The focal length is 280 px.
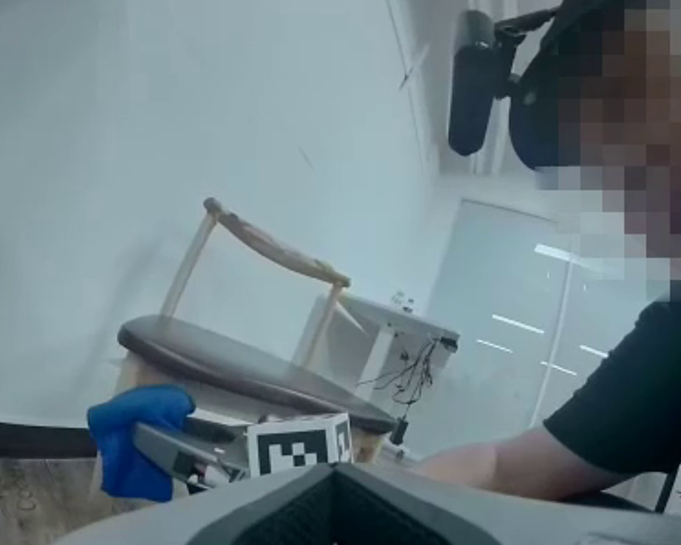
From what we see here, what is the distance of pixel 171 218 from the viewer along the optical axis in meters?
0.593

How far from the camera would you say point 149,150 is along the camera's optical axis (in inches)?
20.22

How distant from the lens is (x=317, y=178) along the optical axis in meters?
1.073

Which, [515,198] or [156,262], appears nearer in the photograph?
[156,262]

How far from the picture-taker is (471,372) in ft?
6.364

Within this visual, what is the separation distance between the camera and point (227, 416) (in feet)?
0.850

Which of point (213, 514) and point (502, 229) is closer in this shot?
point (213, 514)

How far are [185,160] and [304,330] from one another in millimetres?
832

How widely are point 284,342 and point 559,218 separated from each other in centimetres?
268.9

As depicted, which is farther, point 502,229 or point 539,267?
point 502,229

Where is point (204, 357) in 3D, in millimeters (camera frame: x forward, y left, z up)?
(252, 140, -83)

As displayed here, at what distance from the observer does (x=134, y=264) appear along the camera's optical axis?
0.525m

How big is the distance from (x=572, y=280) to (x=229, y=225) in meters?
2.615

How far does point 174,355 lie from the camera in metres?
0.224

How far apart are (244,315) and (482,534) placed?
89.2 cm

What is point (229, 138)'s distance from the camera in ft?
2.270

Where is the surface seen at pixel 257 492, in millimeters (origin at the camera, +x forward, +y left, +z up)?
(69, 27, -70)

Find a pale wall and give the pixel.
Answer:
(6,143)
